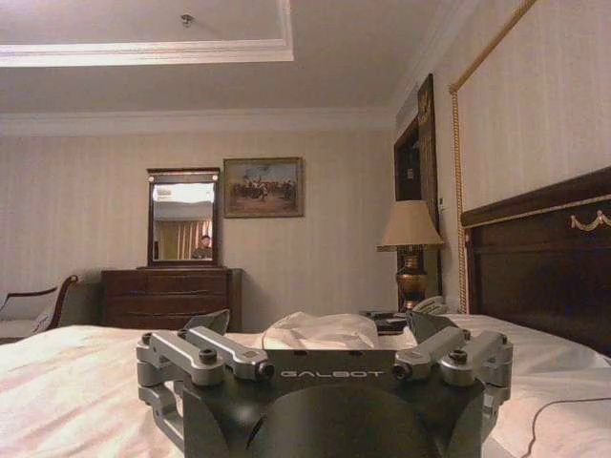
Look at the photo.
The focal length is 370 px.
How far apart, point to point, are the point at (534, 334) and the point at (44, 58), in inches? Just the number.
140

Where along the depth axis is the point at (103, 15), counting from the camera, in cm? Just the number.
243

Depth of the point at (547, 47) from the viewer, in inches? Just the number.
52

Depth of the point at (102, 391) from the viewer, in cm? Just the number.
90

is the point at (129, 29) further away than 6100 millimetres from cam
No.

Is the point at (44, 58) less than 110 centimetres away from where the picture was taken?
No.

